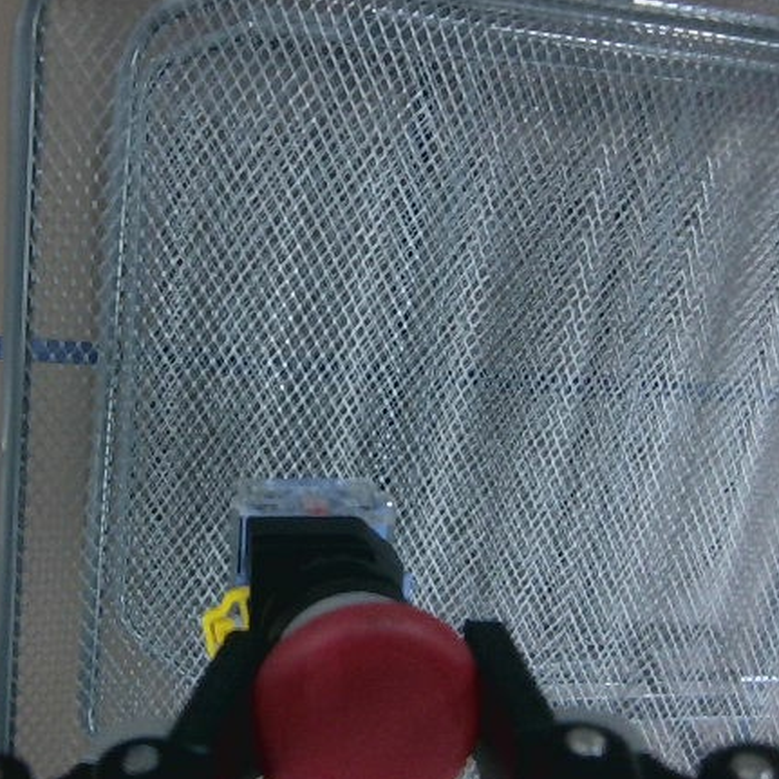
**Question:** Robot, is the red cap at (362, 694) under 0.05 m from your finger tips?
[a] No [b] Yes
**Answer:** [b] Yes

